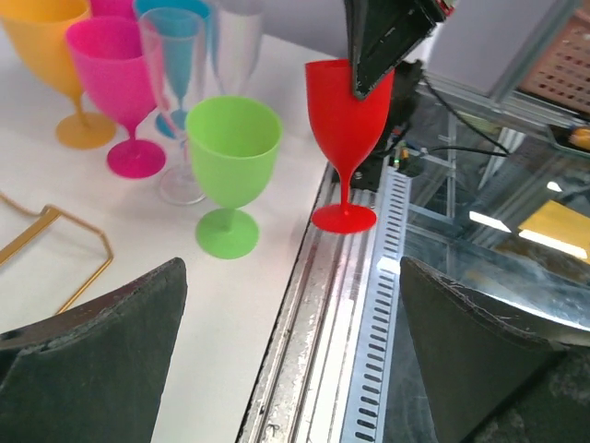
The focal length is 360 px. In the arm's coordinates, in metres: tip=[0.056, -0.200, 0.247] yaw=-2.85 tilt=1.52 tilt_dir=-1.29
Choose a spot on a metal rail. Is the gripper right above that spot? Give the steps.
Metal rail: at (318, 305)
Where the gripper would land: (246, 391)
Gap right in the image ≈ 0.075 m
Gap up in the image ≈ 0.093 m
Image right, in the arm's axes = (cos(yaw), sin(yaw)) = (cos(-2.85), sin(-2.85)) = (-0.958, -0.287)
Image up, in the arm's axes = (-sin(yaw), cos(yaw)) = (0.287, -0.958)
Move = gap right * image right + gap up * image up = 0.075 * (-0.958, -0.287) + 0.093 * (0.287, -0.958) = (-0.045, -0.111) m
New position = tip + move = (0.056, -0.200) + (-0.045, -0.111) = (0.011, -0.311) m
Length of the move = sqrt((-0.045)^2 + (-0.111)^2) = 0.120 m
Lined up (within 0.02 m)? 0.120 >= 0.02, so no
